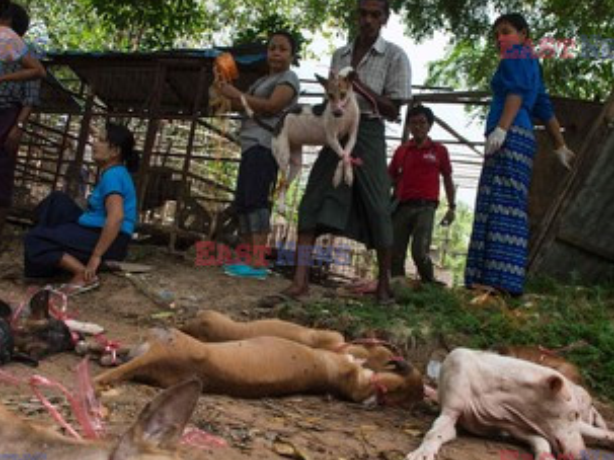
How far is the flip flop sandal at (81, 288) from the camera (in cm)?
565.8
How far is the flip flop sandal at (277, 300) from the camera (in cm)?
563.7
